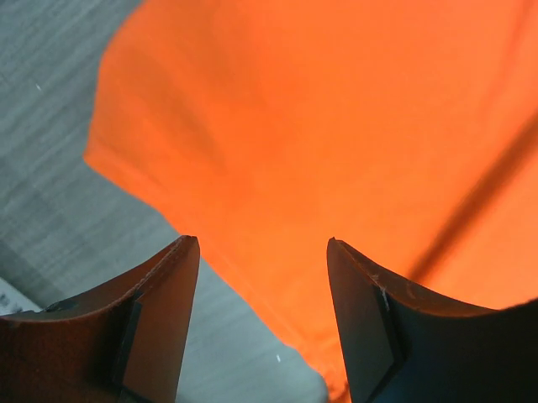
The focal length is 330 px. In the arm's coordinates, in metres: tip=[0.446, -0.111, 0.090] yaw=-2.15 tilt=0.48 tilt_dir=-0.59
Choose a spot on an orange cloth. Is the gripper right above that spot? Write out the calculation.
Orange cloth: at (281, 126)
Spot straight below the gripper: (263, 190)
Gap right in the image ≈ 0.010 m
Gap up in the image ≈ 0.041 m
Image right, in the arm's axes = (cos(yaw), sin(yaw)) = (cos(-2.15), sin(-2.15)) = (-0.547, -0.837)
Image up, in the arm's axes = (-sin(yaw), cos(yaw)) = (0.837, -0.547)
Move = gap right × image right + gap up × image up = 0.010 × (-0.547, -0.837) + 0.041 × (0.837, -0.547) = (0.029, -0.031) m
Target = tip + move = (0.446, -0.111) + (0.029, -0.031) = (0.475, -0.142) m
Length of the move = √(0.029² + (-0.031)²) = 0.042 m
Lined up (within 0.02 m)? 0.042 ≥ 0.02, so no
